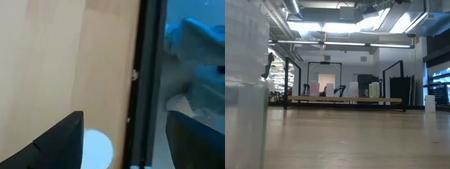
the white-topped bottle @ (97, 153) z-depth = 0.15 m
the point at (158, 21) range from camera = 0.24 m
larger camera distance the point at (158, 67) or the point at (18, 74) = The point at (158, 67)
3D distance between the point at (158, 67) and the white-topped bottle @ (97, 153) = 0.12 m
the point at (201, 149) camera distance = 0.08 m
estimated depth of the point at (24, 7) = 0.20 m
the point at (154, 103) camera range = 0.23 m
